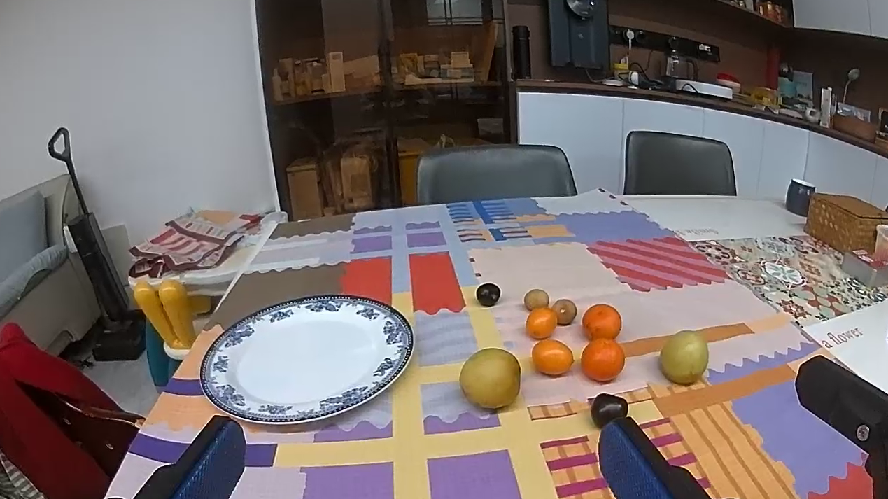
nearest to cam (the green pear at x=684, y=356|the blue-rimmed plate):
The green pear
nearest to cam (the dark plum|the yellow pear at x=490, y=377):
The yellow pear
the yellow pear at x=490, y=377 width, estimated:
0.049 meters
